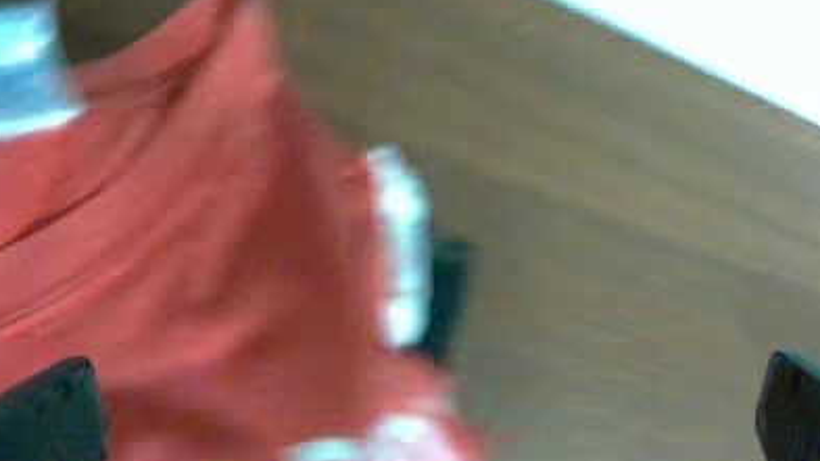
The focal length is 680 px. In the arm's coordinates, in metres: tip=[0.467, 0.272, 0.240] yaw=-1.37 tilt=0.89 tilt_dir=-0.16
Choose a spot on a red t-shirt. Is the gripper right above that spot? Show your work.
Red t-shirt: at (80, 276)
Going straight down, the gripper lands at: (215, 401)
Offset right in the picture ≈ -0.056 m
Offset up in the picture ≈ 0.034 m
Picture right, in the arm's axes = (cos(yaw), sin(yaw)) = (cos(-1.37), sin(-1.37)) = (0.199, -0.980)
Picture up, in the arm's axes = (-sin(yaw), cos(yaw)) = (0.980, 0.199)
Move = offset right × picture right + offset up × picture up = -0.056 × (0.199, -0.980) + 0.034 × (0.980, 0.199) = (0.022, 0.062) m
Goal = tip + move = (0.467, 0.272) + (0.022, 0.062) = (0.489, 0.334) m
Distance to move = √(0.022² + 0.062²) = 0.066 m
Lined up (within 0.02 m)? 0.066 ≥ 0.02, so no
